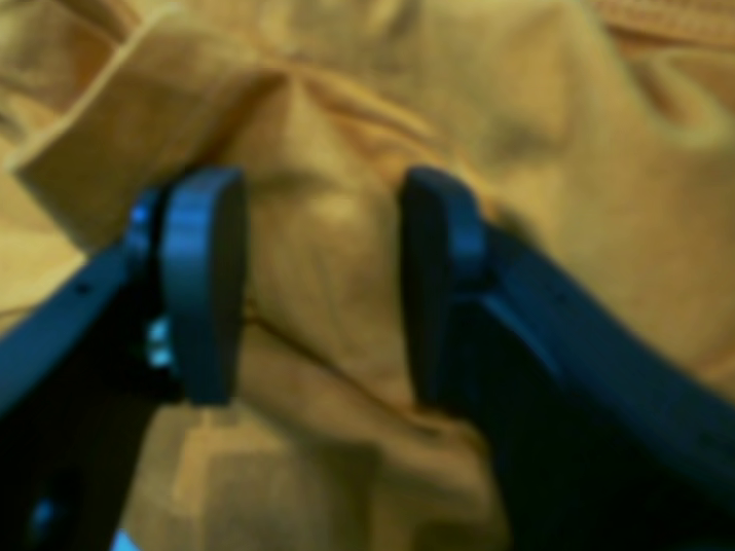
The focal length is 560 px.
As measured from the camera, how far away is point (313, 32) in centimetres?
11.2

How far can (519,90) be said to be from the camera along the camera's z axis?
0.11 m

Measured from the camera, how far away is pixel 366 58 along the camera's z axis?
0.11m

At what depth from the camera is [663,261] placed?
0.10m

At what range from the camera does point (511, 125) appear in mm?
109

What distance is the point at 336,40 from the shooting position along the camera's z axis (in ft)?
0.37

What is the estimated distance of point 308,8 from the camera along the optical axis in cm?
11.0

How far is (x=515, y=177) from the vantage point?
11.1cm

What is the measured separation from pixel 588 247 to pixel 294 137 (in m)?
0.06

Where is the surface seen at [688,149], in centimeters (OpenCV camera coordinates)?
(5.5, -2.2, 10.1)

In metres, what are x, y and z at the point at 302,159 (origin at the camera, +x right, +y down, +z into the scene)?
(-0.013, -0.023, 0.111)

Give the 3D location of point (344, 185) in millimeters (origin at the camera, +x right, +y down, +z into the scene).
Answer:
(-5, -18, 110)

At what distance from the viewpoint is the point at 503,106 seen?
0.11 metres
